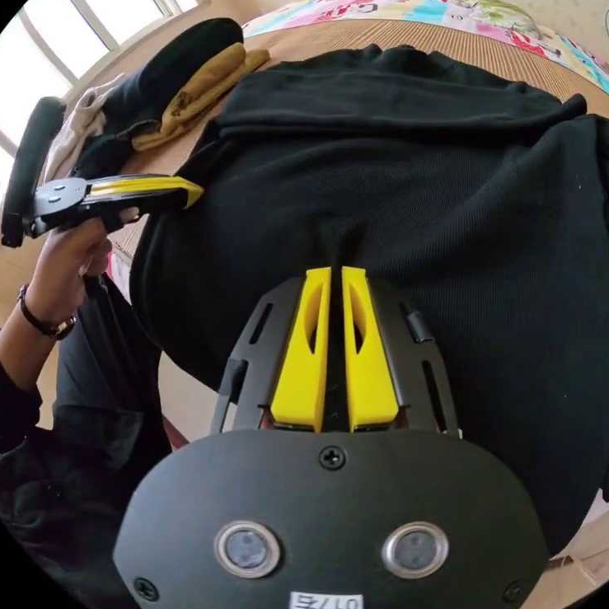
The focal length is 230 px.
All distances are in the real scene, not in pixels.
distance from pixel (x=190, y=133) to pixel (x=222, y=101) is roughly 9.6 cm
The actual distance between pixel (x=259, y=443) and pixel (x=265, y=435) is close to 0.3 cm.
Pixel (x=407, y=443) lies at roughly 4.9 cm from the camera.
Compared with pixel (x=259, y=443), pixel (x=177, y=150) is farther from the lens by 28.8 cm.
